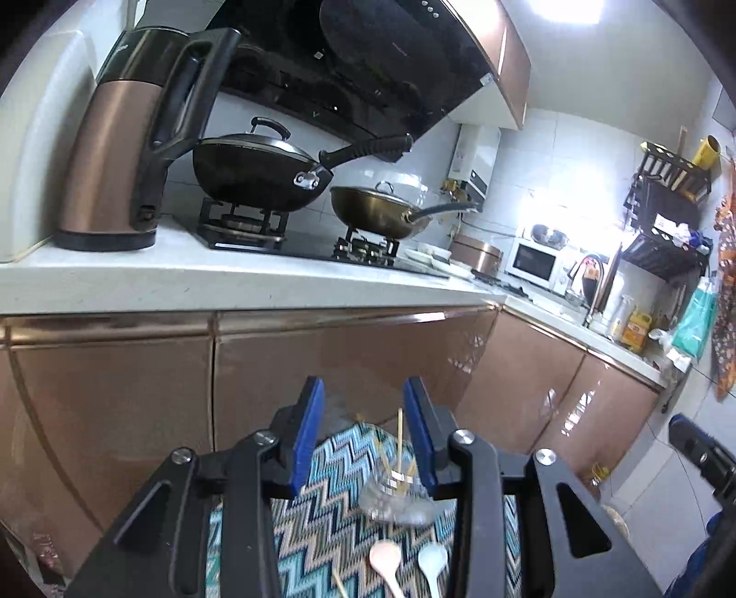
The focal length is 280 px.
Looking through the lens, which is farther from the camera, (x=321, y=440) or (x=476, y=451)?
(x=321, y=440)

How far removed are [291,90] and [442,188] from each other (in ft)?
3.50

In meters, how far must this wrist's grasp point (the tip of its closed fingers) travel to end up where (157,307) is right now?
0.22

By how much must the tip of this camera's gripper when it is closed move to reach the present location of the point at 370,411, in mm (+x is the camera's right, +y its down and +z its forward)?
(17, 206, 505)

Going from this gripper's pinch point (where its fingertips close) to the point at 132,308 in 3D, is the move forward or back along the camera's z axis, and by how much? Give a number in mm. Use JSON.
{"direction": "forward", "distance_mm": 66}

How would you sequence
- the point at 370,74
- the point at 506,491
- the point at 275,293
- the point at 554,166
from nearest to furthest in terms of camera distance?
the point at 506,491 < the point at 275,293 < the point at 370,74 < the point at 554,166

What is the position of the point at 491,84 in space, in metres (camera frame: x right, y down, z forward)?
(0.512, -0.902, 0.775)

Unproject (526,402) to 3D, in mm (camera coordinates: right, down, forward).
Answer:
(726, 415, 1067)

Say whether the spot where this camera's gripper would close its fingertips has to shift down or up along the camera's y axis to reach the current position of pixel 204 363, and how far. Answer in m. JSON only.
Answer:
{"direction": "down", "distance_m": 0.027}

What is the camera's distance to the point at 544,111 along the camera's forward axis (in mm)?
1290

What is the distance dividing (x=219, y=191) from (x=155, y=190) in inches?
10.51

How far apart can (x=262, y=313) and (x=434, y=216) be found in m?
1.41

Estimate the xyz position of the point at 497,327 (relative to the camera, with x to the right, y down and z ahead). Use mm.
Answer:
(598, 81, 1165)

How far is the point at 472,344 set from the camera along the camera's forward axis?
1.02m

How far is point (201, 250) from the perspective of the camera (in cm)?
30.9

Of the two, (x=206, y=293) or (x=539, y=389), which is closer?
(x=206, y=293)

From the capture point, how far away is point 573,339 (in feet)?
3.05

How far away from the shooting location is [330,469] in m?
0.45

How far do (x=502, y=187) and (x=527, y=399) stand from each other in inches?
52.27

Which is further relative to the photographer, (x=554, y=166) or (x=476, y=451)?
(x=554, y=166)

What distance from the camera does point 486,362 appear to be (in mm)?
1199

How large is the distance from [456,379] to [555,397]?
1.574ft

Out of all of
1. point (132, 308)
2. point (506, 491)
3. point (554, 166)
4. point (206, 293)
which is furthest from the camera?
point (554, 166)

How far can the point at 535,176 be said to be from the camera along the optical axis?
56.38 inches

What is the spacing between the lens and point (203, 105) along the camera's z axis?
0.606 ft

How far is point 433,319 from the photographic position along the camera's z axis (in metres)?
0.67

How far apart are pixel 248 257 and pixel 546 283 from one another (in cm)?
165.1
